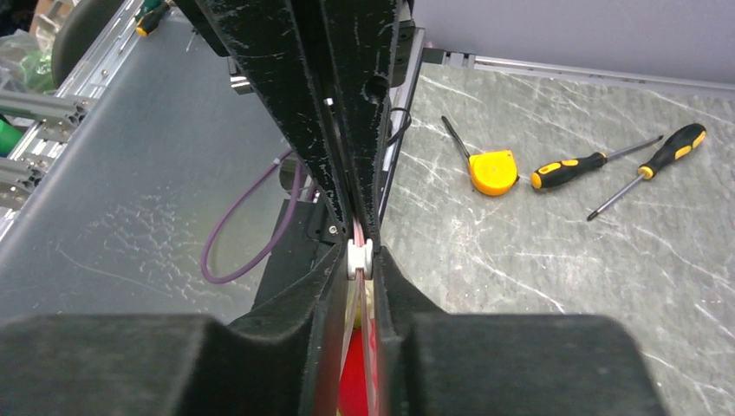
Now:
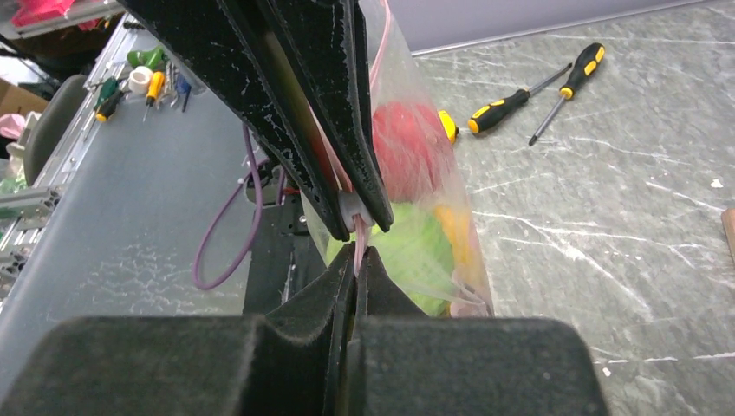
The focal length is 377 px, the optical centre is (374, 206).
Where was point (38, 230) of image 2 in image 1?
[59, 144]
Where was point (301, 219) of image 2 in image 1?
[330, 229]
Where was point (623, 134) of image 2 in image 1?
[690, 241]
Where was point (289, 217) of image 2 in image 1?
[318, 221]
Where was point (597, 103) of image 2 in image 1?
[674, 194]
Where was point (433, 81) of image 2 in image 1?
[507, 106]
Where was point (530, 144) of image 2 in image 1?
[588, 218]
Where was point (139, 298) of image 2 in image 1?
[151, 258]
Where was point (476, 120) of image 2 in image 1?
[541, 175]
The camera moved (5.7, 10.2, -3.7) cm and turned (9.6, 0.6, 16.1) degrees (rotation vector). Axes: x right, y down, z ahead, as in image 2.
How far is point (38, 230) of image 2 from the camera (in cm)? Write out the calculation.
Same point in image 1: (59, 144)
Lens distortion: small
Corrected for the turn = (59, 144) rotated by (-9.6, -0.6, -16.1) degrees = (54, 298)
Disparity in y = 298 - 230 = 68 px
Pixels from centre = 298 - 206 = 92 px
Depth = (focal length * move down - pixels from centre * move ahead) / disparity = (377 * 10.2 - 92 * (-3.7)) / 68 = (3845.4 - (-340.4)) / 68 = 4185.8 / 68 = 61.6 cm
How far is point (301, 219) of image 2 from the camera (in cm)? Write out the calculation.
Same point in image 1: (330, 229)
Lens distortion: small
Corrected for the turn = (330, 229) rotated by (-9.6, -0.6, -16.1) degrees = (342, 305)
Disparity in y = 305 - 219 = 86 px
Pixels from centre = 305 - 206 = 99 px
Depth = (focal length * move down - pixels from centre * move ahead) / disparity = (377 * 10.2 - 99 * (-3.7)) / 86 = (3845.4 - (-366.3)) / 86 = 4211.7 / 86 = 49.0 cm
